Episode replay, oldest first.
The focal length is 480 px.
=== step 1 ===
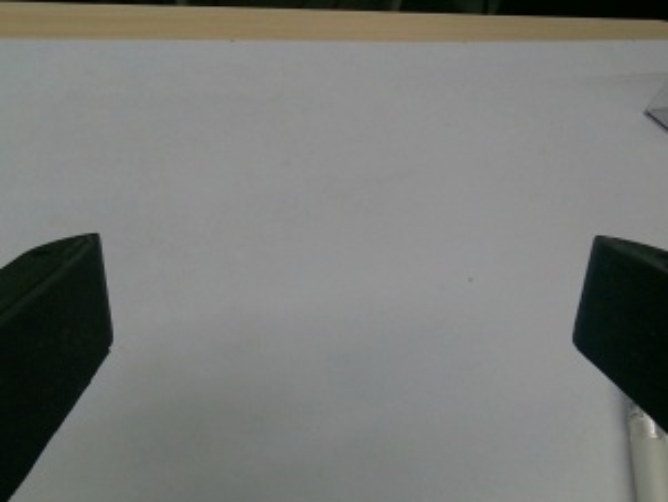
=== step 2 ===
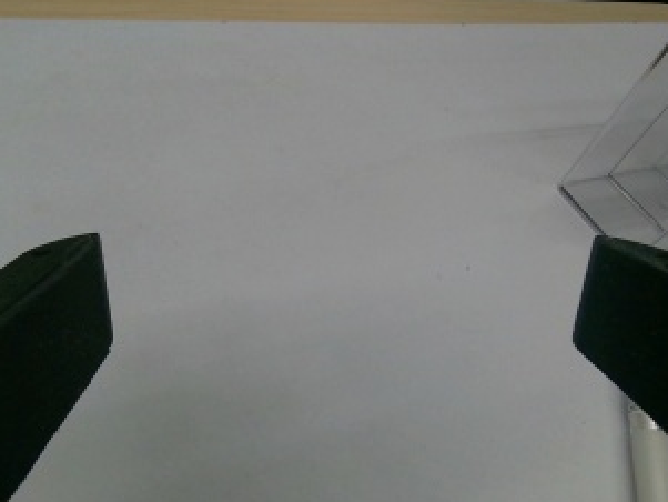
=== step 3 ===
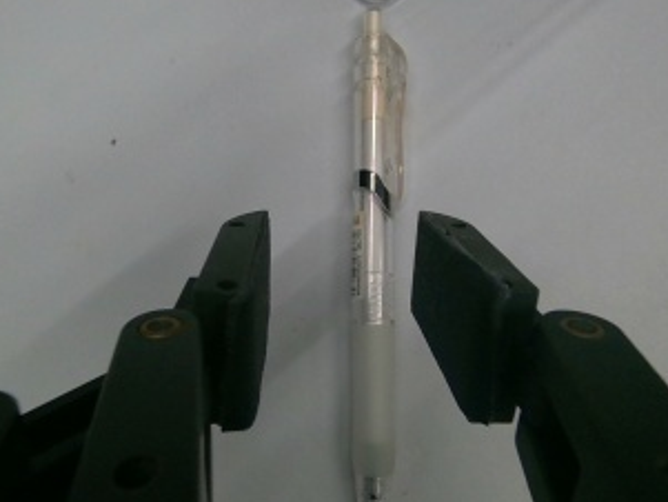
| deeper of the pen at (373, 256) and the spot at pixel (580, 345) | The pen at (373, 256). |
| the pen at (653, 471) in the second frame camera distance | 19cm. |
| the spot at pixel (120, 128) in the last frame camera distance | 14cm. |
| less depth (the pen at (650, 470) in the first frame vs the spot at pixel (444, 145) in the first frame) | The pen at (650, 470) in the first frame. |
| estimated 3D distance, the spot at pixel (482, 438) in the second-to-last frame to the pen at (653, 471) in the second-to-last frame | 7cm. |
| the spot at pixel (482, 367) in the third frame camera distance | 8cm. |
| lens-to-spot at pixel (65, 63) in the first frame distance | 28cm. |
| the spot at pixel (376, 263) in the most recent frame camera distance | 14cm. |
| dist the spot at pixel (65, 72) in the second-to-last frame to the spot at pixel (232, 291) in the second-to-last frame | 17cm. |
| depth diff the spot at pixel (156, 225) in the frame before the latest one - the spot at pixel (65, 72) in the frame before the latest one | -5cm. |
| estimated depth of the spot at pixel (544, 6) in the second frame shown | 52cm. |
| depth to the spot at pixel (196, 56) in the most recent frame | 15cm. |
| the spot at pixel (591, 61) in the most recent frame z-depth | 16cm. |
